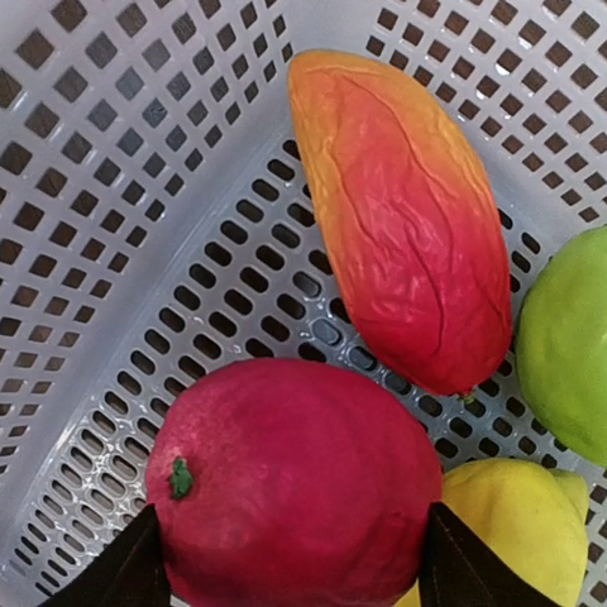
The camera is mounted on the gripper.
> The red apple at (295, 474) vs. the green apple at (605, 342): which is closer to the gripper fingertips?
red apple
> For the white basket at (4, 253) and the lemon, which is farther from the gripper's fingertips?
white basket
